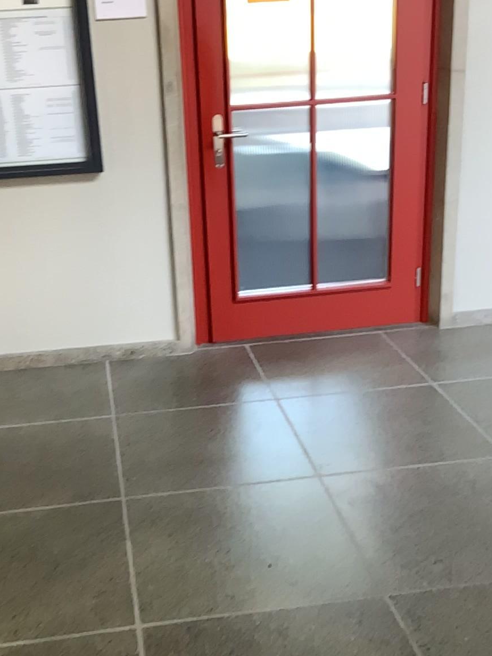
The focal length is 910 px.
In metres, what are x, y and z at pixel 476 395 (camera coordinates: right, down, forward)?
(0.94, 0.28, 3.75)

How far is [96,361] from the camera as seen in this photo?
13.8 ft

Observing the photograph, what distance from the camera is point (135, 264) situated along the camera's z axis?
165 inches

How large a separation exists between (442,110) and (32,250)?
1.98m

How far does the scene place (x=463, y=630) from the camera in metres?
2.34

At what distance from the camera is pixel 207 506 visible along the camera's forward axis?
2.97 meters

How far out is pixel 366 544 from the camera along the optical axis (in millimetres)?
2728

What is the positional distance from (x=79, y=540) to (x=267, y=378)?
1.42 metres

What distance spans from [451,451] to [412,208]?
1.53 m

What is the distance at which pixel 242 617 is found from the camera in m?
2.41

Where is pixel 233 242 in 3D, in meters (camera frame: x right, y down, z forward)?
(-0.06, -0.40, 4.31)

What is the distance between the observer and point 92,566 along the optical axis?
2653 mm

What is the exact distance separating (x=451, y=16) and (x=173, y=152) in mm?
1369

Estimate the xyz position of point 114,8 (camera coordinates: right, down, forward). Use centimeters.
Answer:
(-55, -133, 383)

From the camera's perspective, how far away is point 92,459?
10.9 feet

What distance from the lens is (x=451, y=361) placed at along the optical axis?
4119mm
